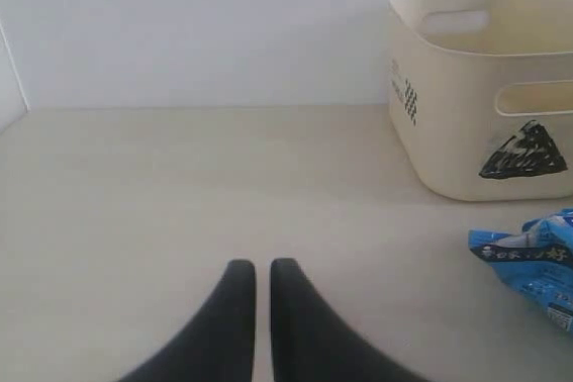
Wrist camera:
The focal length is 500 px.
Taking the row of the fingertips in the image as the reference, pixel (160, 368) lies below it.
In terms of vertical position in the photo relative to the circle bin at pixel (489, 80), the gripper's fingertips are further down.
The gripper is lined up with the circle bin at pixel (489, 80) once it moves 16.8 centimeters to the right and 1.0 centimeters up.
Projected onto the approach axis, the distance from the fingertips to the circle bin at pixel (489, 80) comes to 27.7 centimeters.
